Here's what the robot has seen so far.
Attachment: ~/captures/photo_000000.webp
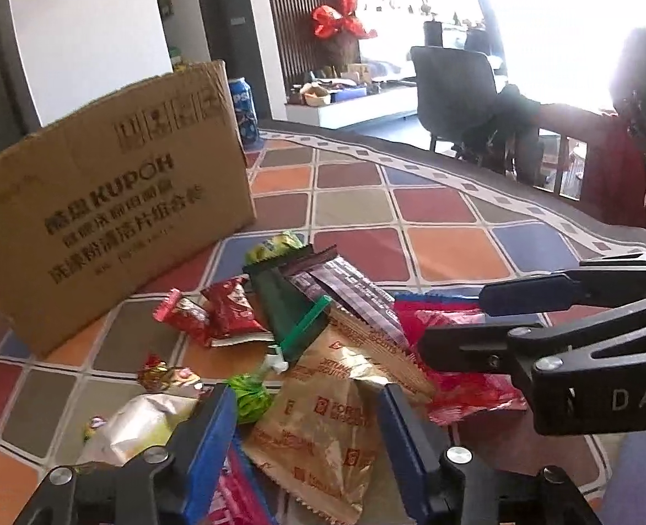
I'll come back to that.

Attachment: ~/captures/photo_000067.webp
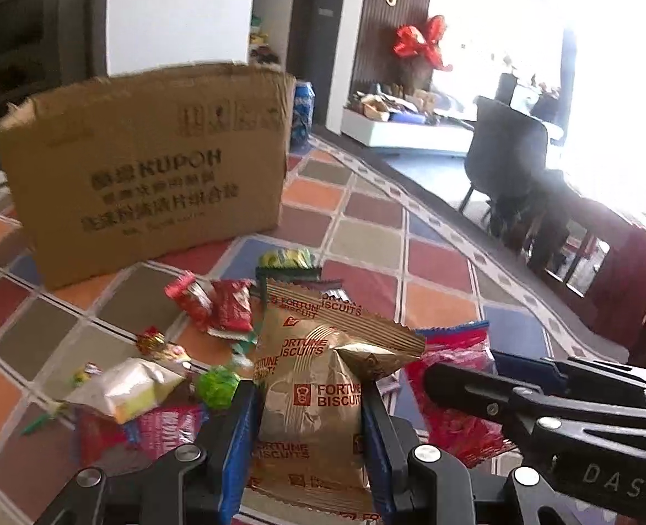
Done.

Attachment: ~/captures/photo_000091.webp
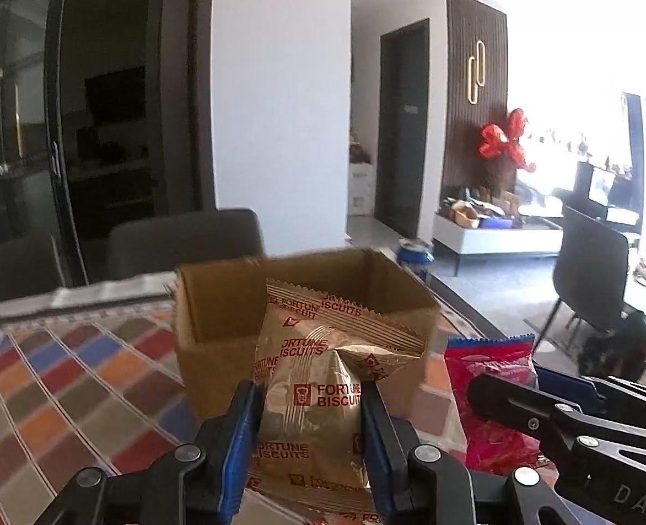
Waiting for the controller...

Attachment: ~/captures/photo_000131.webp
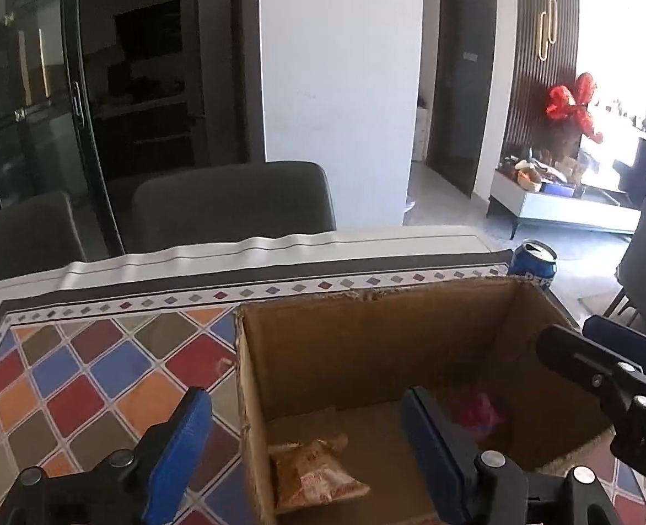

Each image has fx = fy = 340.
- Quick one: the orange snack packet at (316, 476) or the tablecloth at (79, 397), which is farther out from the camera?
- The tablecloth.
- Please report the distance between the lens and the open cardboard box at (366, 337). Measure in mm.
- About 241 millimeters.
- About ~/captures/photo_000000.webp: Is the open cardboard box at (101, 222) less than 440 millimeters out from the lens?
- Yes.
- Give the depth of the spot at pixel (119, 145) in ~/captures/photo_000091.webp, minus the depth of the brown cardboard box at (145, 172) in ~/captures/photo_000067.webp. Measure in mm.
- 2621 millimeters.
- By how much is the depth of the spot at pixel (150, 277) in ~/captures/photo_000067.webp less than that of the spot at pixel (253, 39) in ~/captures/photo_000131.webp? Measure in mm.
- 716 millimeters.
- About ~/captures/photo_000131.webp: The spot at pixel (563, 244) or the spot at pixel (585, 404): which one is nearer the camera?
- The spot at pixel (585, 404).
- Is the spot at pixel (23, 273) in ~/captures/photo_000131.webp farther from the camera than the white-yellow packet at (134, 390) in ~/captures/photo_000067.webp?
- Yes.
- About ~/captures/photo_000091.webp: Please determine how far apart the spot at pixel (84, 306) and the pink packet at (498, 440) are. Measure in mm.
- About 697 millimeters.
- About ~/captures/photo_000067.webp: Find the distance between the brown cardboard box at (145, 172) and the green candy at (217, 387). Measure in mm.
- About 162 millimeters.
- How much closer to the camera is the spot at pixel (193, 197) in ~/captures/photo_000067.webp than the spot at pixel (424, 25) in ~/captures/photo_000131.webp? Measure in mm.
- 2528 millimeters.
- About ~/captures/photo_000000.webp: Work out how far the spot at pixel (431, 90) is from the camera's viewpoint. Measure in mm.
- About 1241 millimeters.
